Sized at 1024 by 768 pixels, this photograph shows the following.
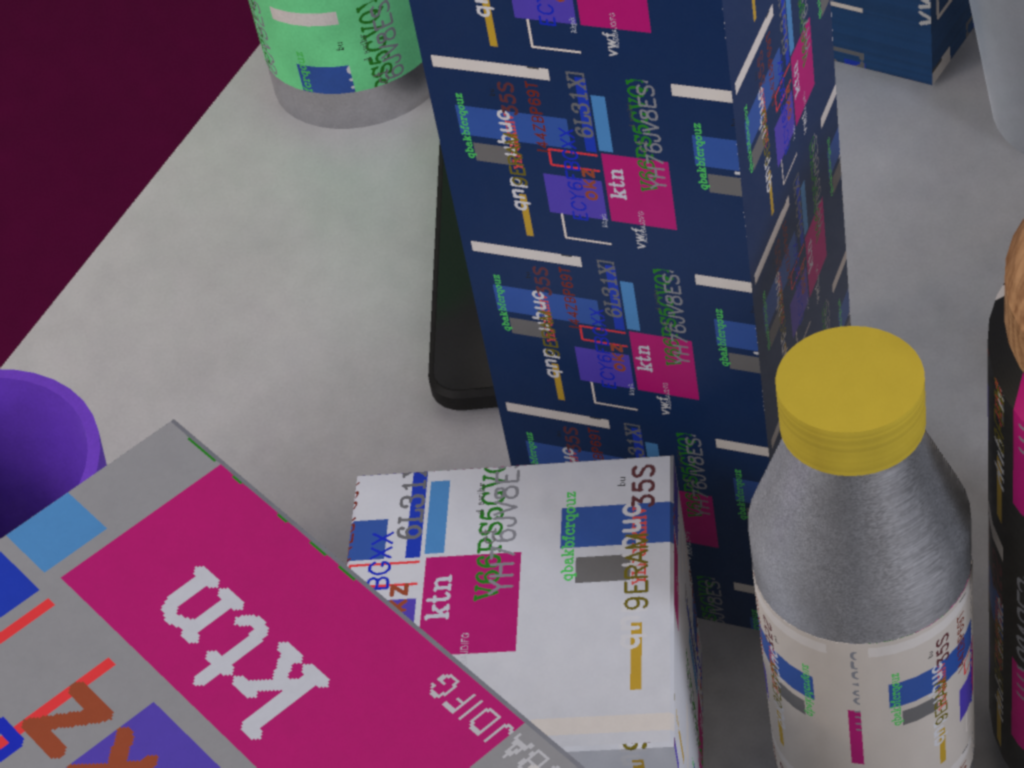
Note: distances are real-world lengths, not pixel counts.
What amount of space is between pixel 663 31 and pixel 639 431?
0.126 meters

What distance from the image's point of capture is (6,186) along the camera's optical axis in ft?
6.722

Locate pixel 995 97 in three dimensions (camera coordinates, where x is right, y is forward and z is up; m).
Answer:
(0.148, 0.722, 0.088)

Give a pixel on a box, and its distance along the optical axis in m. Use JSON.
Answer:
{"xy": [552, 595], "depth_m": 0.534}

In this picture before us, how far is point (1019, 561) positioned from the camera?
50.6cm

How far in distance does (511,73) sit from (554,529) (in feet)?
0.362

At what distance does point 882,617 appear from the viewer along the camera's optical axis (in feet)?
1.627

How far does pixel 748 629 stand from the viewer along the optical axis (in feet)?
2.018

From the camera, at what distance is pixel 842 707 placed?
0.520 m

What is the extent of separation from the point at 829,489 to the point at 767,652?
0.062 meters

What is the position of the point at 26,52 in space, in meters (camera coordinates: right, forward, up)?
(-0.449, 2.183, 0.307)

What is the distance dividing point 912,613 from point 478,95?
0.144m

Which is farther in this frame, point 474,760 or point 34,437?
point 34,437

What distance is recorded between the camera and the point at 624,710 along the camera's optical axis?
1.670 feet

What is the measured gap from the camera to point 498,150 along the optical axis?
519mm

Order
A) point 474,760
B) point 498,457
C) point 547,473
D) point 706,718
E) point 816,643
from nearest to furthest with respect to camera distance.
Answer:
point 474,760, point 816,643, point 547,473, point 706,718, point 498,457

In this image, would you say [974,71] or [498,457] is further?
[974,71]

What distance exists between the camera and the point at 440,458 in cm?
67.4
